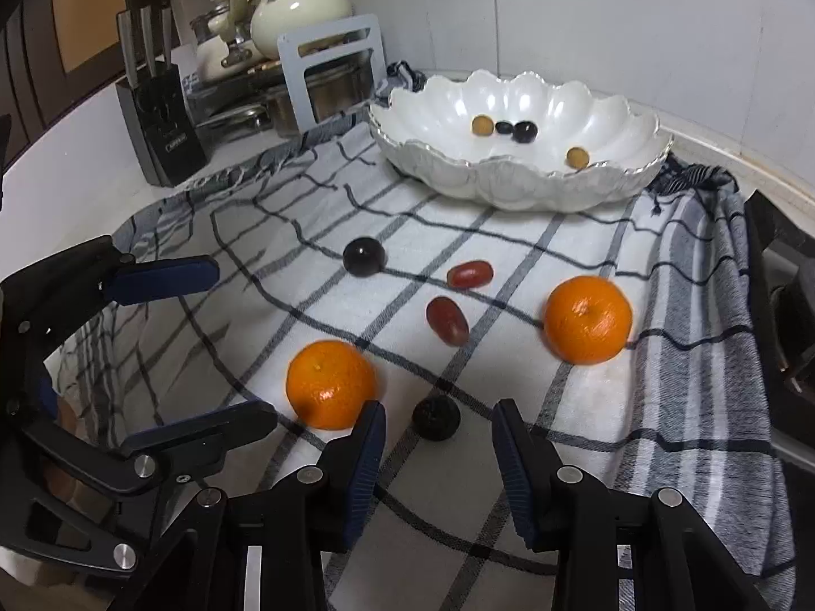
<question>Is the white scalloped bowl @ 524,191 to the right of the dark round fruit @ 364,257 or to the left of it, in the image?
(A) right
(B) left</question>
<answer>A</answer>
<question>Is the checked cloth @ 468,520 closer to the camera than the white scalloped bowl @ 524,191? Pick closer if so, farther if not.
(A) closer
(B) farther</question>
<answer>A</answer>
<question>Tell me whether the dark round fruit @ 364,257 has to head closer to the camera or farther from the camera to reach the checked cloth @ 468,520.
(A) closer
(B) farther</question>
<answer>A</answer>
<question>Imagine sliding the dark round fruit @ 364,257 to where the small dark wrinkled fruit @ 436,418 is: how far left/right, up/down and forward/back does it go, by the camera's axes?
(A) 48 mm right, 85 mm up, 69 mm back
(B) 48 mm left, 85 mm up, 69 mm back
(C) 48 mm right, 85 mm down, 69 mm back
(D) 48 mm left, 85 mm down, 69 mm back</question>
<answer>C</answer>
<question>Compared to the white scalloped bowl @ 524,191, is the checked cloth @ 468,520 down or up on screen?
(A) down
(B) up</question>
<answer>A</answer>
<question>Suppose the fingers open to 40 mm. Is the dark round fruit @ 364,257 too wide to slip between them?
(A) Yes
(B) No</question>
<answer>B</answer>
